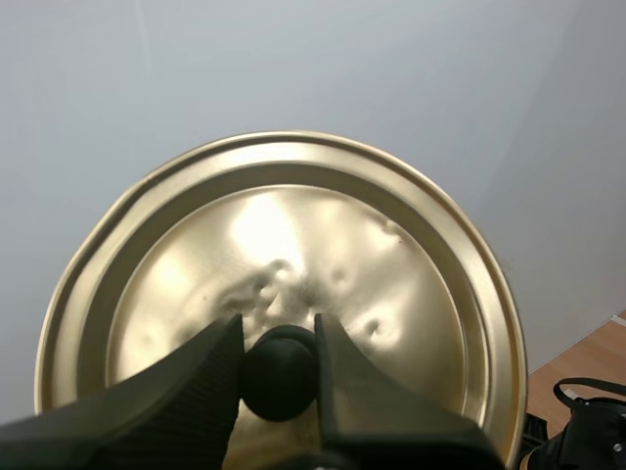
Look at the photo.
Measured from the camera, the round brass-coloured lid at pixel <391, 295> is 145 mm away.
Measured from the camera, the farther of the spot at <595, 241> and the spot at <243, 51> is the spot at <595, 241>.
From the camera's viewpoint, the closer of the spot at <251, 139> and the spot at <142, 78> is the spot at <251, 139>.
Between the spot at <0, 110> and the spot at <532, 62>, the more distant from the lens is the spot at <532, 62>.
